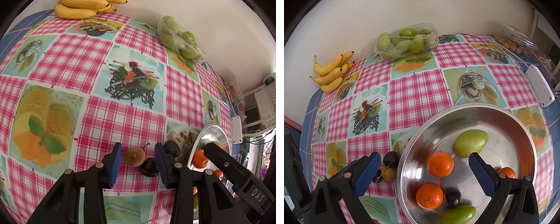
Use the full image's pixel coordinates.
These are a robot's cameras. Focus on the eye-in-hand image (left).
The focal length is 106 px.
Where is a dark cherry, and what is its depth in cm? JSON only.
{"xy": [149, 167], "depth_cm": 12.2}
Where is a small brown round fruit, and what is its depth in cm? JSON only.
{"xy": [134, 156], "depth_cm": 11.6}
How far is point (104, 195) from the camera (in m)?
0.11
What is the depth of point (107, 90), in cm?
14.5
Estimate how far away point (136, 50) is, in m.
0.19
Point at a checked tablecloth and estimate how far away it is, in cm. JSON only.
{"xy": [107, 113], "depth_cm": 13.7}
